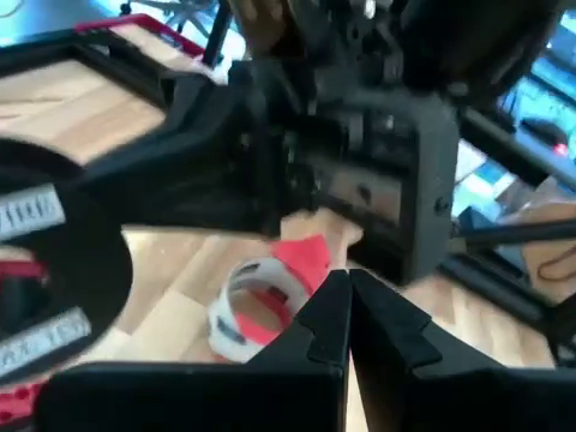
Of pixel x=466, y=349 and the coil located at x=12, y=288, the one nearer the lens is pixel x=466, y=349.
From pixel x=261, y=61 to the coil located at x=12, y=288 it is 113 mm.
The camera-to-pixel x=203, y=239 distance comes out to 375 mm.
